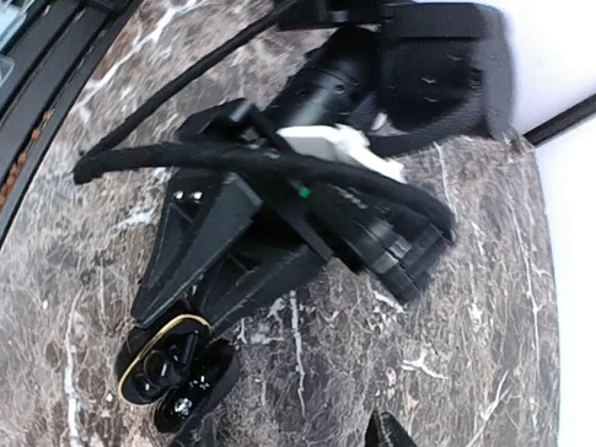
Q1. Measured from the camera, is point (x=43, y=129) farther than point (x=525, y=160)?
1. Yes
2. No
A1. 2

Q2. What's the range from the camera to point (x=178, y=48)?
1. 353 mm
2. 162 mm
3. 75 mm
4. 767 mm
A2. 1

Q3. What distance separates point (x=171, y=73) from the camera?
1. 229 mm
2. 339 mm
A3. 2

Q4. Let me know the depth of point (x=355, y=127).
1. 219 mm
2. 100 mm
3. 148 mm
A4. 1

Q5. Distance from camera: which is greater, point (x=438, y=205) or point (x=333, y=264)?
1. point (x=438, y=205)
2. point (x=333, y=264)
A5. 2

